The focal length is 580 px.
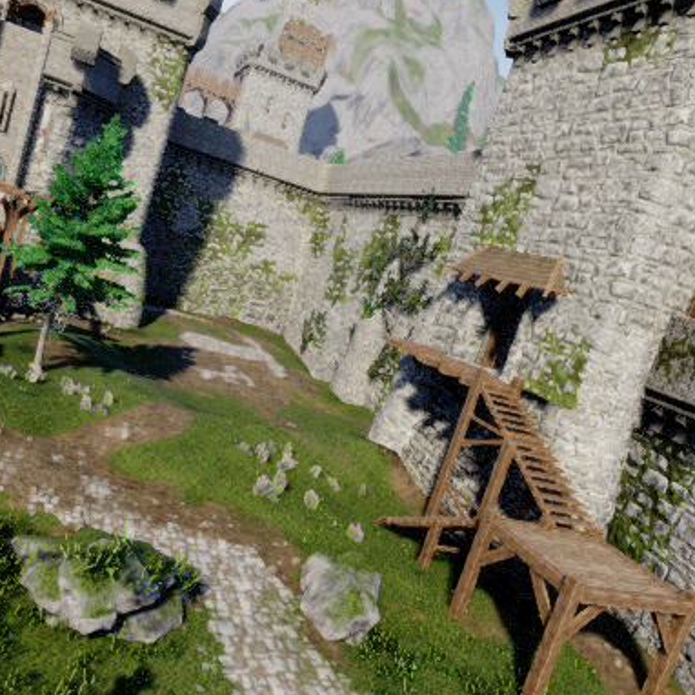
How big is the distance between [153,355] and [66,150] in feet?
44.3

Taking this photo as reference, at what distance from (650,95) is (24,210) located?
2452 centimetres

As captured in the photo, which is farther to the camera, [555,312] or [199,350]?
[199,350]

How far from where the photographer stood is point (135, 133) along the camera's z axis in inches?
1429

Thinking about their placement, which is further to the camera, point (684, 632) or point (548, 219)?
point (548, 219)

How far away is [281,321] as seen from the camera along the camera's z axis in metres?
52.2

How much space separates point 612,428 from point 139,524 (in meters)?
15.1

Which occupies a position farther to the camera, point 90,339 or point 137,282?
point 137,282

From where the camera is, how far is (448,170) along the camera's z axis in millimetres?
34568

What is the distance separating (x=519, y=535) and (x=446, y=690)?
4.34 meters

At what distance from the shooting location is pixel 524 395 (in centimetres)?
2313

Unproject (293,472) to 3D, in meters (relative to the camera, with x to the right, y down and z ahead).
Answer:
(-2.26, 4.85, 23.24)

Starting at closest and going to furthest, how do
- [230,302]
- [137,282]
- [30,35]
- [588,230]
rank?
1. [588,230]
2. [30,35]
3. [137,282]
4. [230,302]

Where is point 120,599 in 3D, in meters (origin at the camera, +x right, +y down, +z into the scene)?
(-4.83, 5.31, 12.05)

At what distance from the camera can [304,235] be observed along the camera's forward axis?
5171 cm

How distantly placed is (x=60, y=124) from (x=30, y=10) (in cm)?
1305

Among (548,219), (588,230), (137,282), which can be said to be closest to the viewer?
(588,230)

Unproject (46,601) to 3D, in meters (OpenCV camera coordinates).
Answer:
(-6.28, 5.27, 11.60)

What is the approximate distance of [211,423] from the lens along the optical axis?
24.2 m

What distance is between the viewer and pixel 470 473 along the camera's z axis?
23600 mm

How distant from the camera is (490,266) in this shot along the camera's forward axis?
981 inches

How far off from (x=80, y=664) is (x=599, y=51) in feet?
83.9

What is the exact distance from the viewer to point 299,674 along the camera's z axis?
1338cm
